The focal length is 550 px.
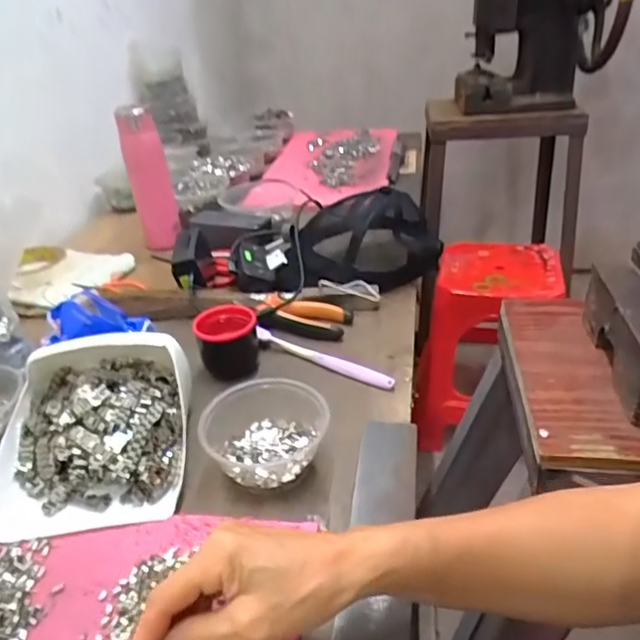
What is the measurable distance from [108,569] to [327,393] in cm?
25.7

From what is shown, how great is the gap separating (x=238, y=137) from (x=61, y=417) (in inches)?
40.45

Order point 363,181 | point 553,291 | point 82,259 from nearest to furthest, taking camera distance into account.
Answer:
point 82,259
point 363,181
point 553,291

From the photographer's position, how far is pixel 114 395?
484 mm

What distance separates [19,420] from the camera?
49.4cm

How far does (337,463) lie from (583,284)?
1.93m

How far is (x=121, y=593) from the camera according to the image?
37.5cm

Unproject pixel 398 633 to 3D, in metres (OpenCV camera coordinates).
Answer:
(0.049, 0.197, 0.349)

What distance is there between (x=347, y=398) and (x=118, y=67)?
907mm

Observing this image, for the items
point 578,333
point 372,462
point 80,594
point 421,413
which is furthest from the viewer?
point 421,413

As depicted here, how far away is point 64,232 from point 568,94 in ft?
4.23

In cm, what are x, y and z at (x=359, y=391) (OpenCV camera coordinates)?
(4.0, 7.2, 56.2)

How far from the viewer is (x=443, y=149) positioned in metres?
1.64

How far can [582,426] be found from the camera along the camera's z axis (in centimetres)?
54.2

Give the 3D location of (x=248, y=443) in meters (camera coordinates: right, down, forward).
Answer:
(-0.062, 0.109, 0.487)

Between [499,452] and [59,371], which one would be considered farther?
[499,452]

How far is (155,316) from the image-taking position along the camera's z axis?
71.0cm

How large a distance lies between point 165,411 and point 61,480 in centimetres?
9.8

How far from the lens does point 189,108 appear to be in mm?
1249

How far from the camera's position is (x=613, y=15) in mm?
1380

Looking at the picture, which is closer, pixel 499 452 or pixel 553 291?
pixel 499 452

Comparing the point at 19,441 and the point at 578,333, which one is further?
the point at 578,333

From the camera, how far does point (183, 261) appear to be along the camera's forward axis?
2.319ft
